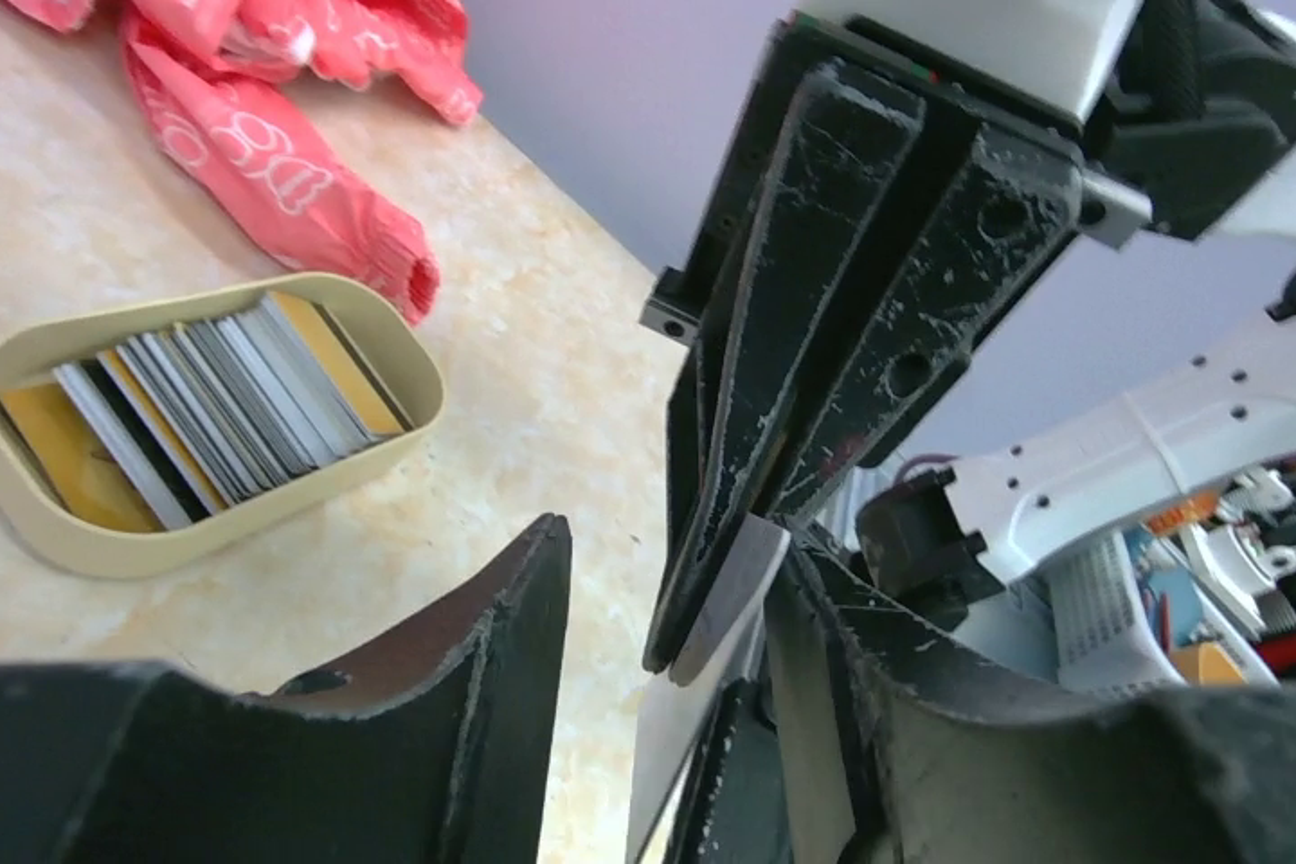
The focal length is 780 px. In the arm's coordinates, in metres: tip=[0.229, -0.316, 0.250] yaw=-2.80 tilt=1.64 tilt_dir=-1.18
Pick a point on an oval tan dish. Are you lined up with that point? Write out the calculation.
Oval tan dish: pixel (123, 549)
Where the gripper would land, going straight down: (293, 855)
Offset right in the image ≈ -0.097 m
Offset up in the image ≈ 0.073 m
Image right, in the arm's axes = (cos(yaw), sin(yaw)) = (cos(-2.80), sin(-2.80)) = (-0.942, -0.335)
Image up, in the arm's axes = (-sin(yaw), cos(yaw)) = (0.335, -0.942)
Move = offset right × image right + offset up × image up = -0.097 × (-0.942, -0.335) + 0.073 × (0.335, -0.942) = (0.116, -0.036) m
New position = tip + move = (0.229, -0.316) + (0.116, -0.036) = (0.345, -0.352) m
Distance to move = √(0.116² + (-0.036)²) = 0.121 m
Lined up (within 0.02 m)? 0.121 ≥ 0.02, so no
